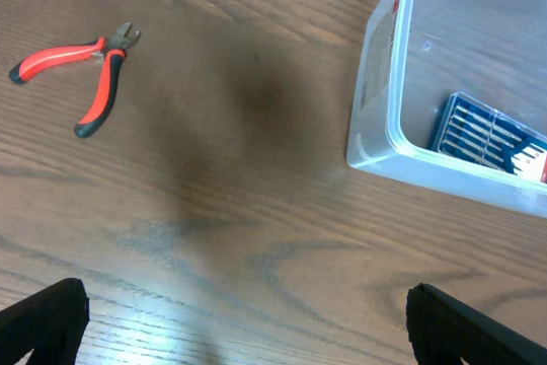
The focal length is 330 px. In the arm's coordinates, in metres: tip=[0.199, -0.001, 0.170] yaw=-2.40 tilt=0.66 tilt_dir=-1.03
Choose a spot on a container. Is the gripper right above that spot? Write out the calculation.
Container: pixel (481, 49)
Where the gripper would land: (213, 264)
Gap right in the image: about 0.276 m
Gap up in the image: about 0.223 m
Image right, in the arm's axes = (cos(yaw), sin(yaw)) = (cos(-2.40), sin(-2.40)) = (-0.737, -0.675)
Image up, in the arm's axes = (-sin(yaw), cos(yaw)) = (0.675, -0.737)
Move = gap right * image right + gap up * image up = 0.276 * (-0.737, -0.675) + 0.223 * (0.675, -0.737) = (-0.053, -0.351) m
Target = tip + move = (0.199, -0.001) + (-0.053, -0.351) = (0.146, -0.352) m
Length of the move = sqrt((-0.053)^2 + (-0.351)^2) = 0.355 m
Lined up (within 0.02 m)? 0.355 >= 0.02, so no
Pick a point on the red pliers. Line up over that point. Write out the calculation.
Red pliers: pixel (56, 56)
Where the gripper would land: (213, 264)
Gap right in the image: about -0.138 m
Gap up in the image: about 0.169 m
Image right, in the arm's axes = (cos(yaw), sin(yaw)) = (cos(-2.40), sin(-2.40)) = (-0.737, -0.675)
Image up, in the arm's axes = (-sin(yaw), cos(yaw)) = (0.675, -0.737)
Move = gap right * image right + gap up * image up = -0.138 * (-0.737, -0.675) + 0.169 * (0.675, -0.737) = (0.216, -0.031) m
Target = tip + move = (0.199, -0.001) + (0.216, -0.031) = (0.415, -0.032) m
Length of the move = sqrt(0.216^2 + (-0.031)^2) = 0.218 m
Lined up already (within 0.02 m)? 0.218 >= 0.02, so no
